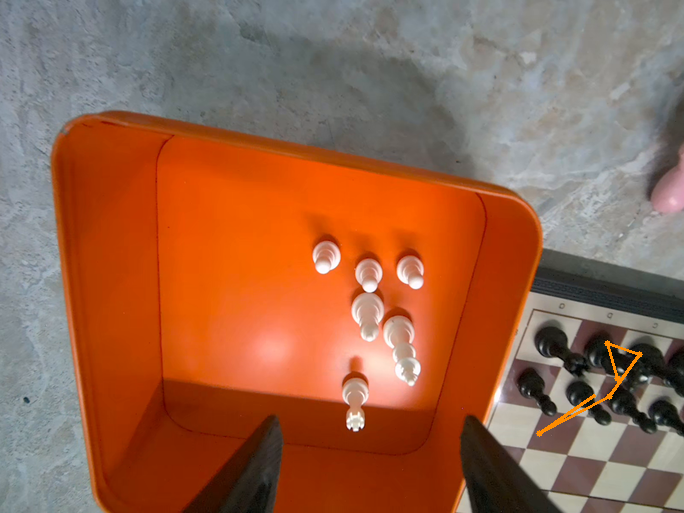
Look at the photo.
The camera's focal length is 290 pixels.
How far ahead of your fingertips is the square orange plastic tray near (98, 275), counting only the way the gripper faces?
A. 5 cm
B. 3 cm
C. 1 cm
A.
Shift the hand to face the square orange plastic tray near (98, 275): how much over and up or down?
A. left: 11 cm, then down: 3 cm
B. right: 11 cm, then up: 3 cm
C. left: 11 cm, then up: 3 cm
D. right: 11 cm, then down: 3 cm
C.
